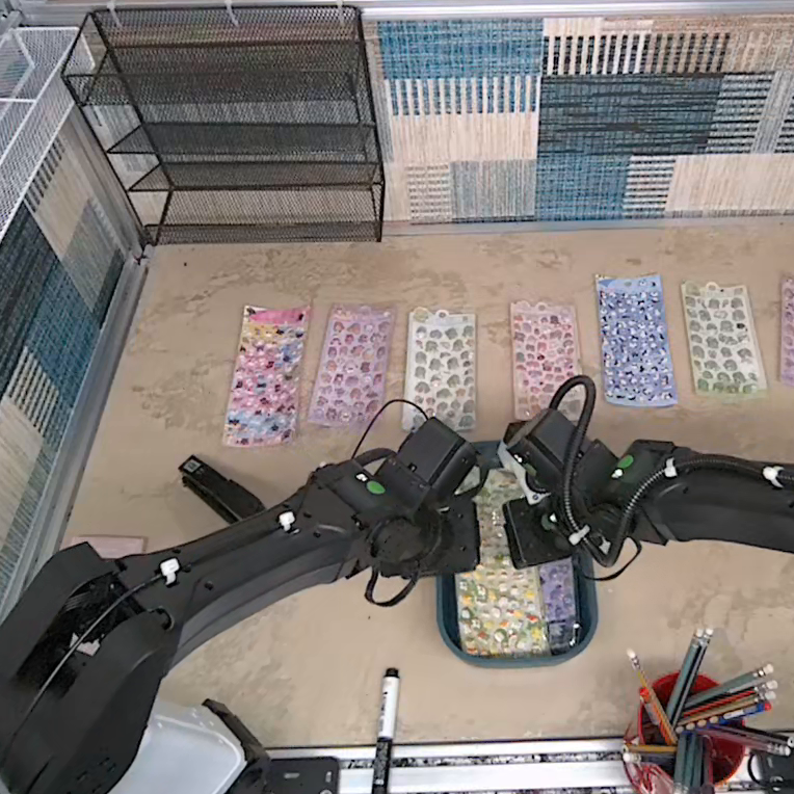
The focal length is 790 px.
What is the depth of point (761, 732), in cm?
65.6
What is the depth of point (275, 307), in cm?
113.7
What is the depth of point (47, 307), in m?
1.031
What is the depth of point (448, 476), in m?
0.698
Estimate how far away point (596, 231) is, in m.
1.260
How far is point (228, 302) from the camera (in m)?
1.141
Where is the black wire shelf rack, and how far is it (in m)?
(220, 124), 1.118 m
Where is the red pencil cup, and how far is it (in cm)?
(682, 742), 71.6 cm
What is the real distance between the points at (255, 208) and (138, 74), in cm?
26.8
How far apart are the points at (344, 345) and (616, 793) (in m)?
0.619
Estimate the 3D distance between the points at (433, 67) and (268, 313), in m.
0.415
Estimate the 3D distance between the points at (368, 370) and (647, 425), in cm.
37.6
